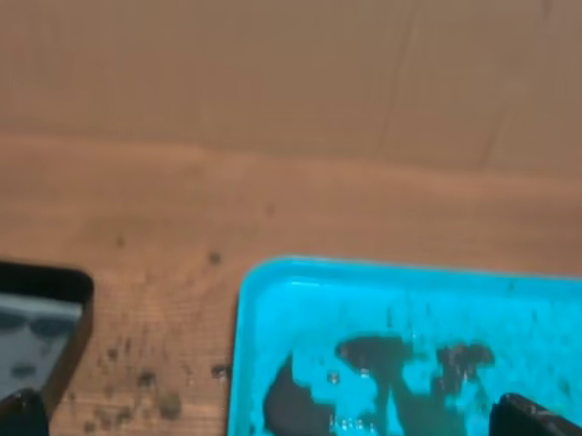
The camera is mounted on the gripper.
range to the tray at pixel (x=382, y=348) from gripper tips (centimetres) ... 27.4
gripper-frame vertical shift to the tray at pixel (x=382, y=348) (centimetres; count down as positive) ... 14.8
